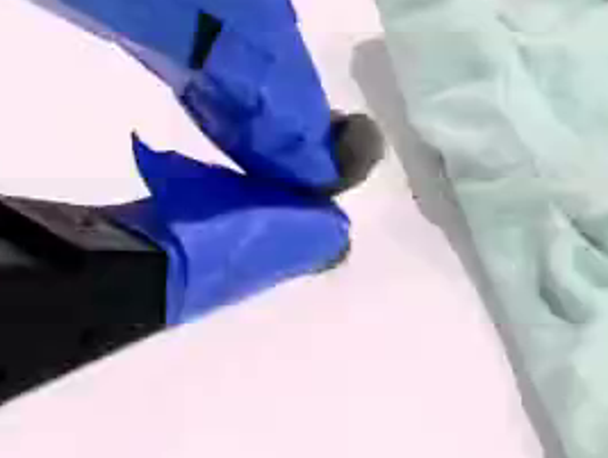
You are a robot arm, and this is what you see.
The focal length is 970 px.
I'm trying to figure out how much farther back point (499,115) is than point (452,427). Any idea?
A: 5 centimeters B: 9 centimeters C: 17 centimeters D: 2 centimeters
=> A
what is distance of point (531,429) to the camera
A: 15 centimeters B: 9 centimeters C: 24 centimeters
=> A
Can you estimate how far point (397,395) is from point (499,115)?
A: 2 centimeters B: 7 centimeters C: 3 centimeters
=> B
Quick one: depth of point (283,311)?
A: 9 centimeters B: 2 centimeters C: 4 centimeters D: 18 centimeters
=> D
From where this photo was taken, how far away is point (533,336)?
A: 27 centimeters B: 16 centimeters C: 45 centimeters
=> B
Is point (397,395) further back in the scene than point (342,5)?
A: No B: Yes
=> A
Compute the norm of the vector from point (531,429) to point (533,336). Round it.
=> 2 centimeters.
What is the Euclidean distance between point (452,427) and point (283,311)? Round it.
=> 4 centimeters.
